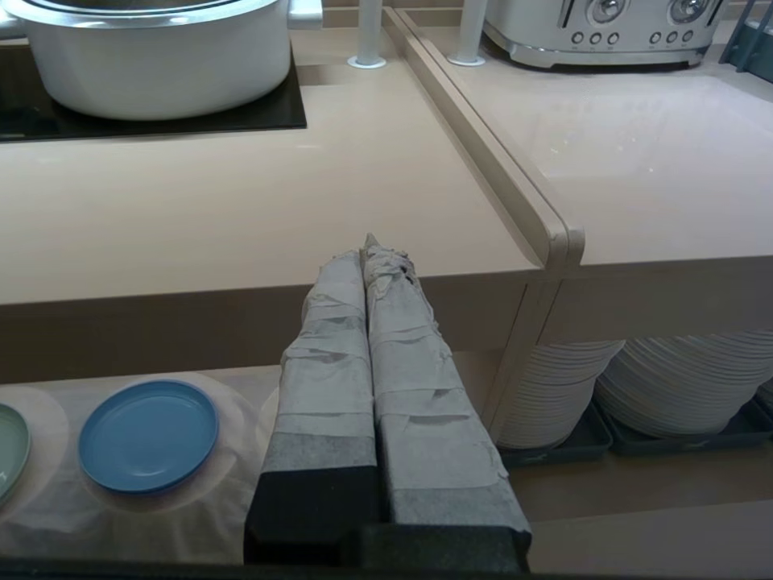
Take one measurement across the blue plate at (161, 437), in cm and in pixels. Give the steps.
Physical size ≈ 19.1 cm
Edge pixels: (80, 437), (217, 437)
Size in pixels = 217 - 80 = 137 px
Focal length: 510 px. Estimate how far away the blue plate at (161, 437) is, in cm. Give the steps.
Distance = focal length × physical size / size in pixels = 510 × 19.1 / 137 = 71.1 cm
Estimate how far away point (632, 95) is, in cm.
65.0
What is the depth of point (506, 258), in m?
0.397
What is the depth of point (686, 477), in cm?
76.7
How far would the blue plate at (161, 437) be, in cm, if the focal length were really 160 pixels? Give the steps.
Distance = focal length × physical size / size in pixels = 160 × 19.1 / 137 = 22.3 cm
